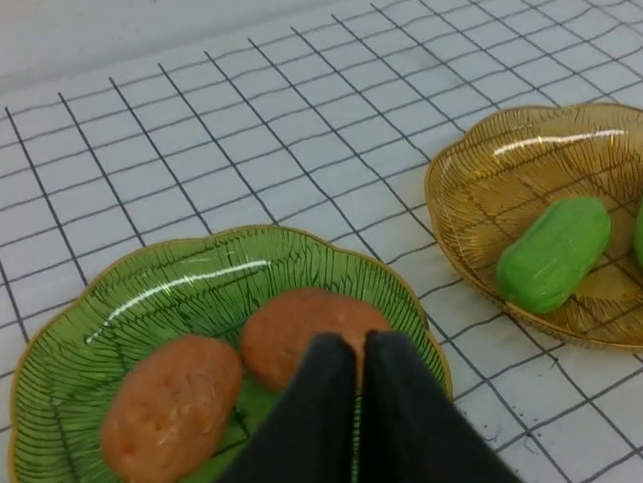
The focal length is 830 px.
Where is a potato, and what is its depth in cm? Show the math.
Pixel: (167, 420)
Endpoints: (120, 387), (220, 438)
Size in the image = √((220 − 120)² + (438 − 387)²) = 112 px
Real size ≈ 6.0 cm
Depth = focal length × real size / size in the image = 830 × 6.0 / 112 = 44.5 cm
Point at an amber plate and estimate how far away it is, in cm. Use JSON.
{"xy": [537, 154], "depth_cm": 67.2}
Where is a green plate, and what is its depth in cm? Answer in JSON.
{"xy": [190, 284], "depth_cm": 55.0}
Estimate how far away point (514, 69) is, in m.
0.791
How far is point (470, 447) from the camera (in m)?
0.084
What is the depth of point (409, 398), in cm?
9.4
